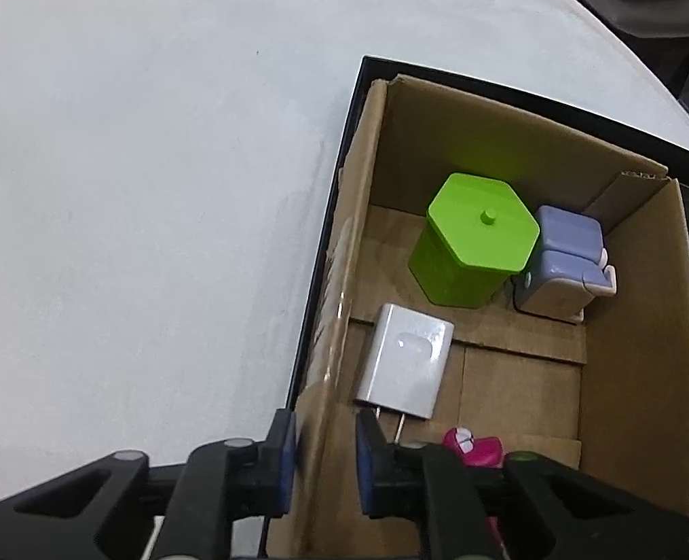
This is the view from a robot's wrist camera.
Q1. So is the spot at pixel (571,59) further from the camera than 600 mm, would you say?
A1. No

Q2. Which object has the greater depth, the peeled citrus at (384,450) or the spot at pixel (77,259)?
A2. Not in the image

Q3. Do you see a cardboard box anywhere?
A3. Yes

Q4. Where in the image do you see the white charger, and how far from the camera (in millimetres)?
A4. (404,361), 218 mm

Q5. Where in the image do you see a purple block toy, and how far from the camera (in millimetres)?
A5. (567,263), 224 mm

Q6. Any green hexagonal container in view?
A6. Yes

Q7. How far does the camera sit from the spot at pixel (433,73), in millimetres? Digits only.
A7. 288

